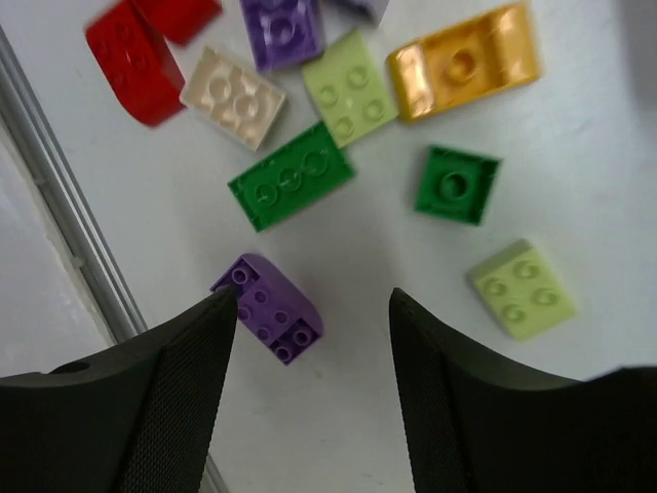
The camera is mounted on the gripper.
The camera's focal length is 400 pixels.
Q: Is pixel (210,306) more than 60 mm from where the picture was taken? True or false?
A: True.
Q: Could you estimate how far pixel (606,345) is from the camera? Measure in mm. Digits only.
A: 208
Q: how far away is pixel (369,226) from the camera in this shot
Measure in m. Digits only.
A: 0.219
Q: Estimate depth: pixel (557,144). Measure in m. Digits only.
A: 0.188
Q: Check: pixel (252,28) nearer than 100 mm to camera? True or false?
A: False.
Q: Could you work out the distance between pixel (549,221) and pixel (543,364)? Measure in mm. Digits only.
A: 80
